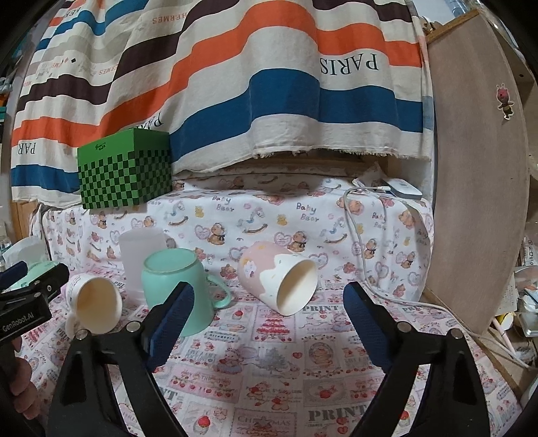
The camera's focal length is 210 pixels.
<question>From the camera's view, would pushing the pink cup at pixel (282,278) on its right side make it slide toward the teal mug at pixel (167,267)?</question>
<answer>yes</answer>
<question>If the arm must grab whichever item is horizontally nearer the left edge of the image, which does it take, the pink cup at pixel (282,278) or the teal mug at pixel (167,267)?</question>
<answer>the teal mug</answer>
